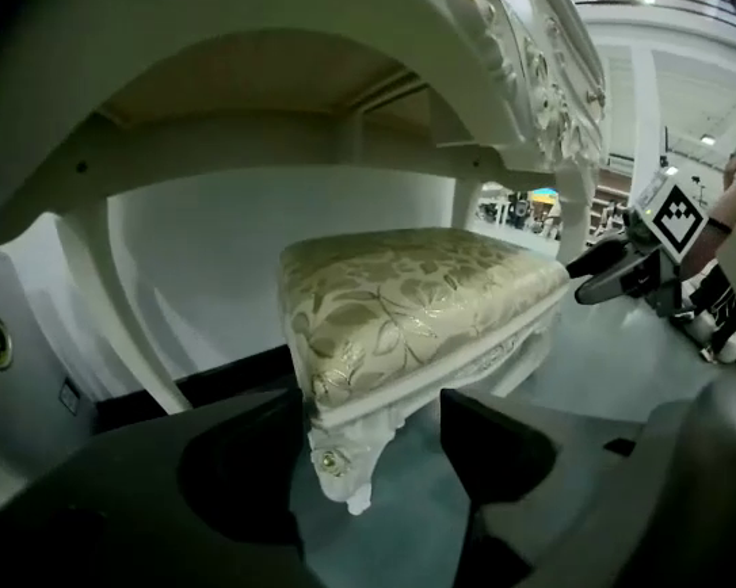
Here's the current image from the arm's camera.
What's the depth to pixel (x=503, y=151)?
0.105 metres.

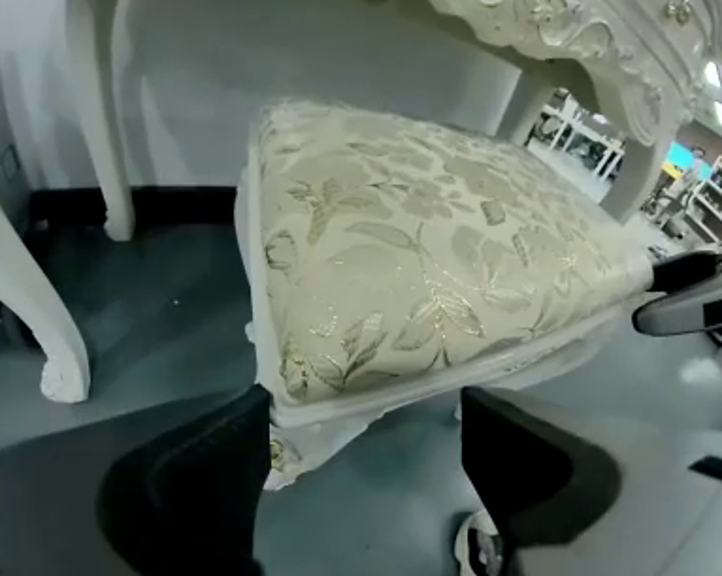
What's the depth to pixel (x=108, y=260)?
0.490 metres.

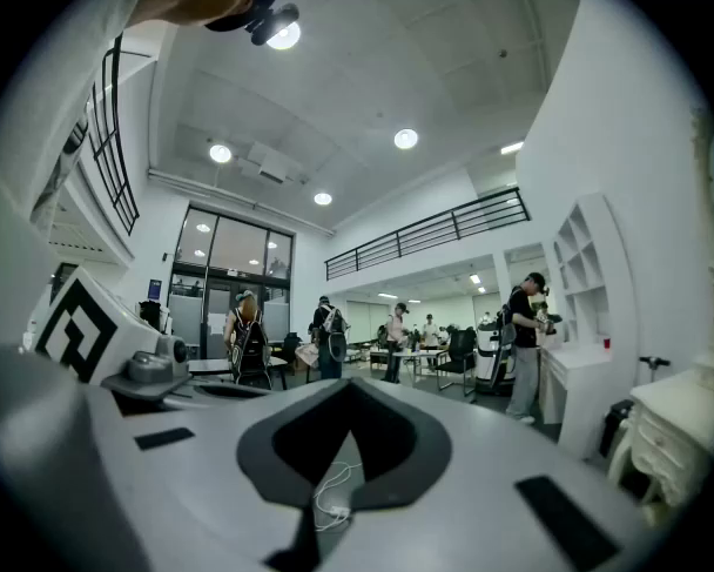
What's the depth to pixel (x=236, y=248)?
4.485 metres.

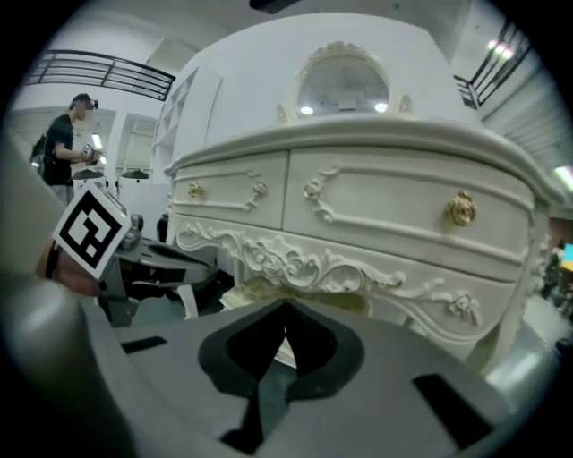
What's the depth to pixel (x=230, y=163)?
0.217 metres.

